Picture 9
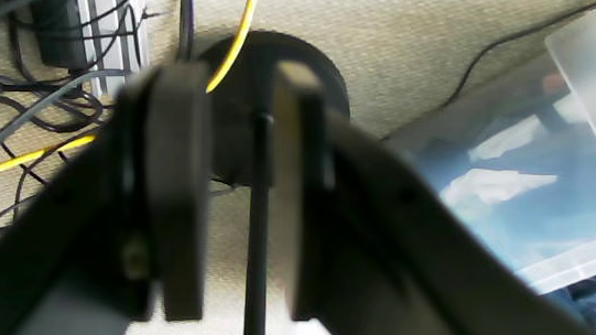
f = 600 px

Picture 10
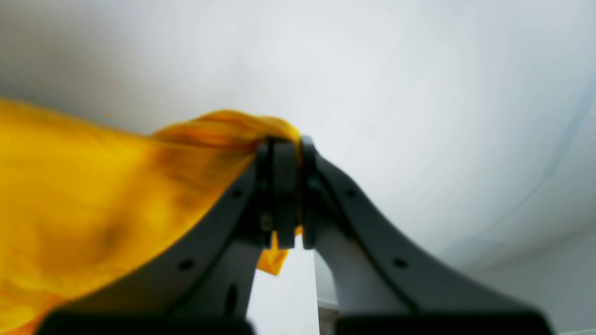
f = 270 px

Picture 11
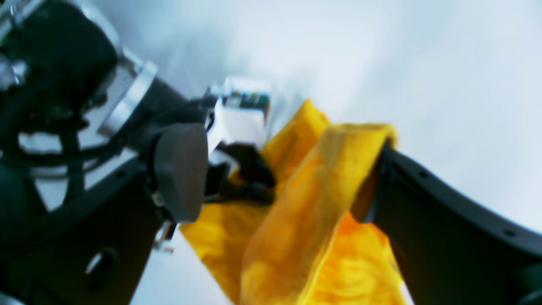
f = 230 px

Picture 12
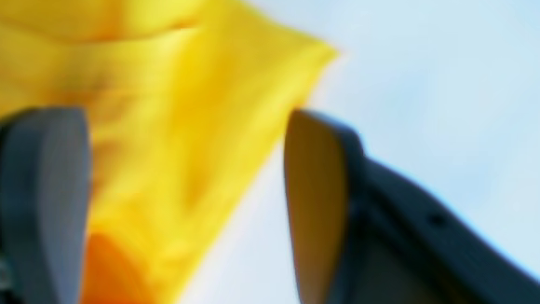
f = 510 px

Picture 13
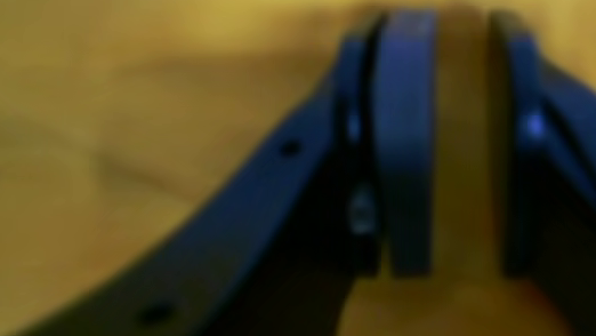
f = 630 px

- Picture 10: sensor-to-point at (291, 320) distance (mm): 634
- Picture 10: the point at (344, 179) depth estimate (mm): 89
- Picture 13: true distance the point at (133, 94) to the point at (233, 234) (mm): 65
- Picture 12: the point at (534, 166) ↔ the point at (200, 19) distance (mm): 153
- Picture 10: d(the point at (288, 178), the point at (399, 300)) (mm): 55
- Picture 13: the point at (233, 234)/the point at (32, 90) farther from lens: point at (32, 90)
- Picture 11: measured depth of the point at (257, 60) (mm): 303
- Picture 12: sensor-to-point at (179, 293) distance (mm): 196
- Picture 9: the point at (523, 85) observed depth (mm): 730
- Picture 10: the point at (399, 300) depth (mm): 49
